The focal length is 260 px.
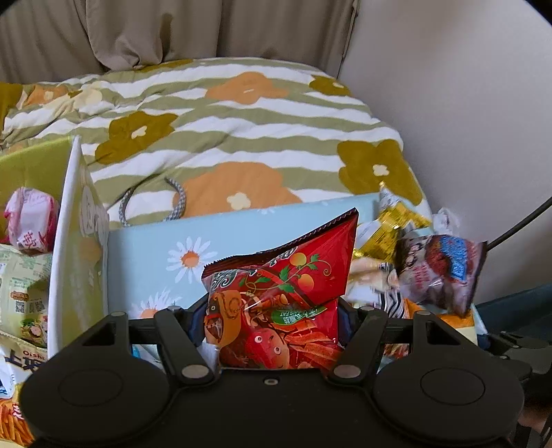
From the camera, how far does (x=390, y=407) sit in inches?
1.74

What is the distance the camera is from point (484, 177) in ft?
1.948

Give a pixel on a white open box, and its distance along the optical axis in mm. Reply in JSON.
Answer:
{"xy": [66, 241], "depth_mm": 121}

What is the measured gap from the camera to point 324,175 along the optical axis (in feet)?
2.042

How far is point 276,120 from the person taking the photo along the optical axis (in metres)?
0.713

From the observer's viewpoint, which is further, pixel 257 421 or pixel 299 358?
pixel 299 358

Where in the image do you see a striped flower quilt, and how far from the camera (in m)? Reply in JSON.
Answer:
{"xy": [224, 131], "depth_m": 0.633}

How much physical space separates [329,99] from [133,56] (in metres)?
0.857

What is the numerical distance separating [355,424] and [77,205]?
202mm

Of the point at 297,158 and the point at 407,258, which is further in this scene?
the point at 297,158

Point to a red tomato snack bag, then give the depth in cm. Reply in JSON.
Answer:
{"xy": [279, 296], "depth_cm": 10.8}

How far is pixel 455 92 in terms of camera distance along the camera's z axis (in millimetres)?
596

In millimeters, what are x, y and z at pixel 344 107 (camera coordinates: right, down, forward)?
(259, -478, 817)

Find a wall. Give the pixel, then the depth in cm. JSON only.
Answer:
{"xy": [466, 103], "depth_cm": 57.4}

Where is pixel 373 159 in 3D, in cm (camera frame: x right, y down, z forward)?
(29.3, -23.1, 68.0)

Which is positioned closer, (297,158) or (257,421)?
(257,421)

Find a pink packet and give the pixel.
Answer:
(31, 221)

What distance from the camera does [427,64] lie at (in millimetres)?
652

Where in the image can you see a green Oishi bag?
(21,296)

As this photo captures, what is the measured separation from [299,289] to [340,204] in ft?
0.822

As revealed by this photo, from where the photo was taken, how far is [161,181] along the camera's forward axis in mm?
535

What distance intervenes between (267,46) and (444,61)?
2.694ft

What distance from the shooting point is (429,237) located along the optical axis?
25.8cm
